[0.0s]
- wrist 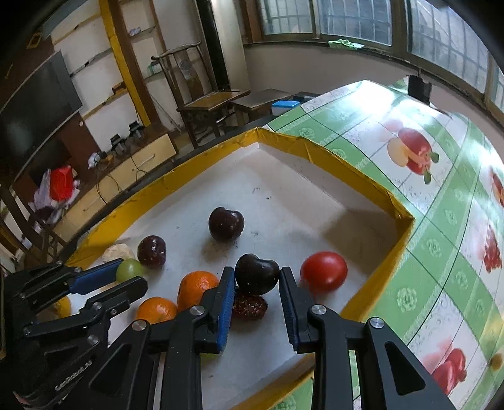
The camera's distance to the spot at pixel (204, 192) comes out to 20.0 centimeters.
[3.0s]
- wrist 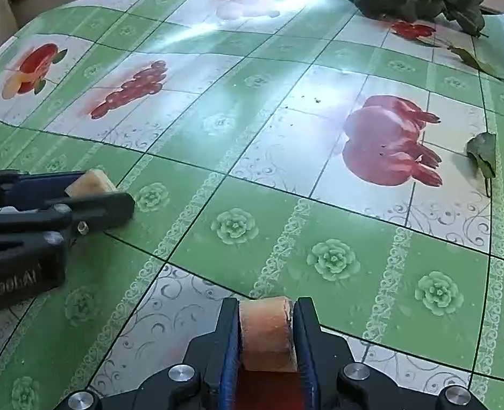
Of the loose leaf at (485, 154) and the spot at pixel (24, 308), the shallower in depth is the spot at pixel (24, 308).
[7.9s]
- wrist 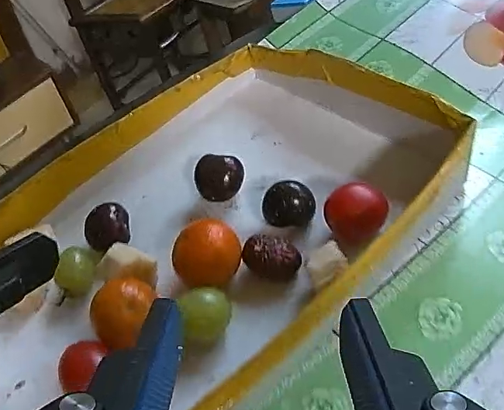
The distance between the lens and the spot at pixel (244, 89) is 35.5 centimeters.
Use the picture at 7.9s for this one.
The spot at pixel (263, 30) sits 45.0 centimeters from the camera.
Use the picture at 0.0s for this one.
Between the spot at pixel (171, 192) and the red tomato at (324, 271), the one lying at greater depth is the spot at pixel (171, 192).
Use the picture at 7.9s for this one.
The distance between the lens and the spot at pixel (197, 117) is 34.2 centimeters.
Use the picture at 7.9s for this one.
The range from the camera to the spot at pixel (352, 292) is 19.6 centimeters.
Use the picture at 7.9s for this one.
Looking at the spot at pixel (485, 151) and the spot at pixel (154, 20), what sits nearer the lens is the spot at pixel (485, 151).
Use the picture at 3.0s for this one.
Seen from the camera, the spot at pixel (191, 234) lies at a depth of 16.1 centimeters.
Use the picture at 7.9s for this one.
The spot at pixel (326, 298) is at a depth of 17.8 centimeters.
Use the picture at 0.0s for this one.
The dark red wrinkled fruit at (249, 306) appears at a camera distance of 11.9 centimeters.
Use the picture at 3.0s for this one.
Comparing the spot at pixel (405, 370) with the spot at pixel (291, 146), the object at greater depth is the spot at pixel (291, 146).
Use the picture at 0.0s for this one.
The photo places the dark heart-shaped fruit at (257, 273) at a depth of 11.2 centimeters.
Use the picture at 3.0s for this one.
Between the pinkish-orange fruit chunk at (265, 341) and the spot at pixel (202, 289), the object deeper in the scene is the spot at pixel (202, 289).
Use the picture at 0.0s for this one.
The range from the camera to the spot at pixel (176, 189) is 18.9 centimeters.
